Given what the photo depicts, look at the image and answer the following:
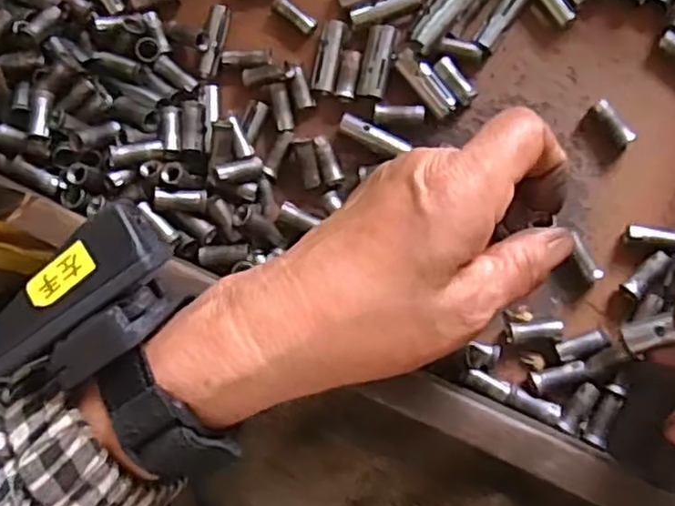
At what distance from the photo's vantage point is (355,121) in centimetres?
34.4

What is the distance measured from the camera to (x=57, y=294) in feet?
0.764

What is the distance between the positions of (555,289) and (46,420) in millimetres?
233

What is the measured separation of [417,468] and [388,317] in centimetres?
14.6

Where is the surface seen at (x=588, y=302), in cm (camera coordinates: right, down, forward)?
(12.0, 2.3, 34.8)

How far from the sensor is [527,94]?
352mm

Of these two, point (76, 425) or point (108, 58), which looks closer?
point (76, 425)

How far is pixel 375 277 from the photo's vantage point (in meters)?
0.232

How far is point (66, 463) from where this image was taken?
23.4cm

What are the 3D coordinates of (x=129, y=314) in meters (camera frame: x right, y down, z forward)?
(-0.069, 0.020, 0.234)

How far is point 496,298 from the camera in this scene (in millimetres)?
249

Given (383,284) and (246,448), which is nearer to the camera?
(383,284)

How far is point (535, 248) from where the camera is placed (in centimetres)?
26.1

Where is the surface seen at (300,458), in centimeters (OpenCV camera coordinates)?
(-1.9, 9.9, 35.0)

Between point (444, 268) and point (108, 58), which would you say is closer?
point (444, 268)

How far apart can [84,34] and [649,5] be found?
0.286 m

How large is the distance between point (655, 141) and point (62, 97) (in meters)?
0.289

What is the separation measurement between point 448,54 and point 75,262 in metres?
0.208

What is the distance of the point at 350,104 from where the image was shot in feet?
1.145

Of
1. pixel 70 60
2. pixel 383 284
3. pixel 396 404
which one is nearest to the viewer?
pixel 383 284

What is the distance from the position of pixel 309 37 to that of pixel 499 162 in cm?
15.7

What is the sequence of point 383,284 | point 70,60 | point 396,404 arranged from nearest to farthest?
point 383,284
point 396,404
point 70,60

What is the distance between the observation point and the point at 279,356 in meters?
0.232
